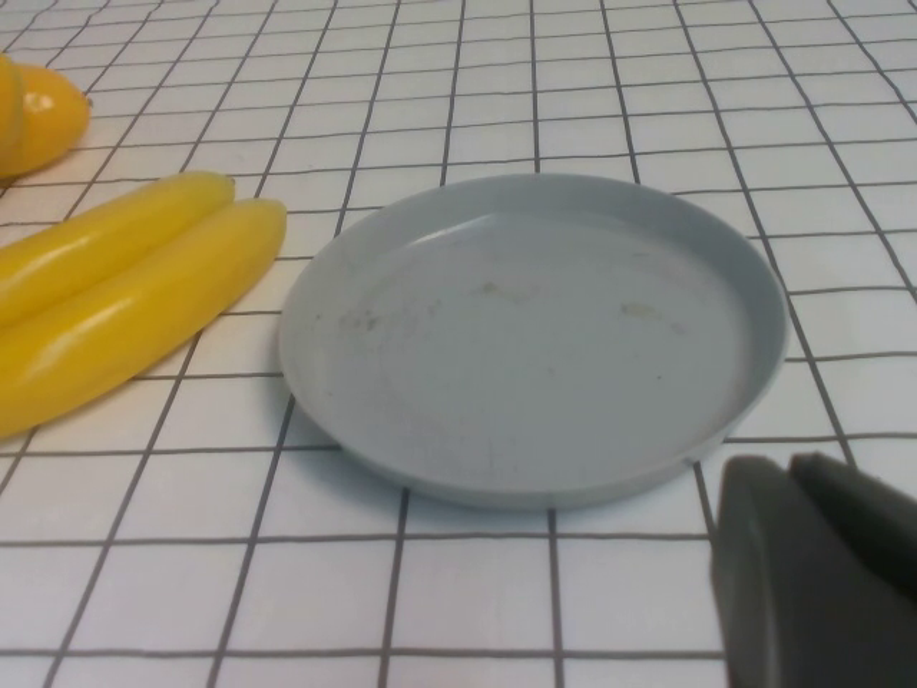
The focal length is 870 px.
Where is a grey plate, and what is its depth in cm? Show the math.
Pixel: (530, 330)
Opposite edges: (280, 341), (784, 341)
Size in the image = 784 - 280 = 504 px
Real size: about 18.8 cm
Depth = focal length * real size / size in the image = 870 * 18.8 / 504 = 32.5 cm
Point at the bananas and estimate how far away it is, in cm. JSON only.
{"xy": [131, 287], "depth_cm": 34.5}
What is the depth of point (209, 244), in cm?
37.2
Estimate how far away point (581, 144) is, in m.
0.467
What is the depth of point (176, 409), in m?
0.341
